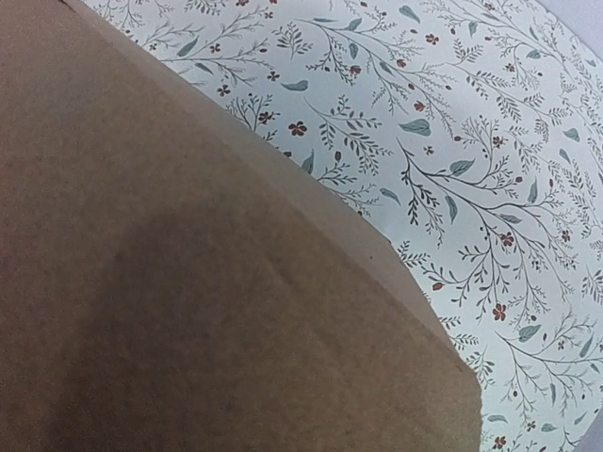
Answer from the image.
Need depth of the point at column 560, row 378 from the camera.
I'd estimate 0.266 m.
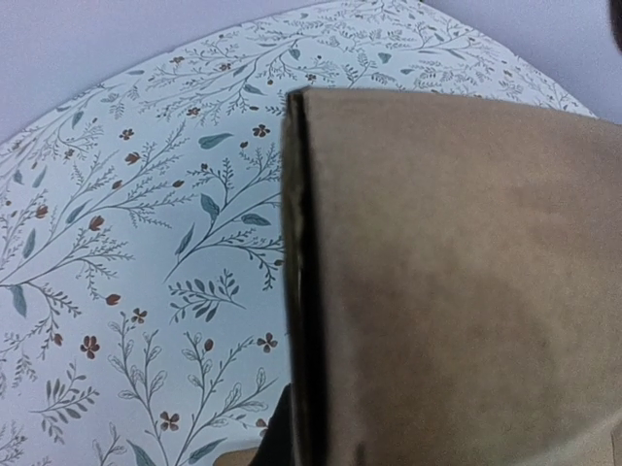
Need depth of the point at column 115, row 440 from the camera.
I'd estimate 0.159 m.
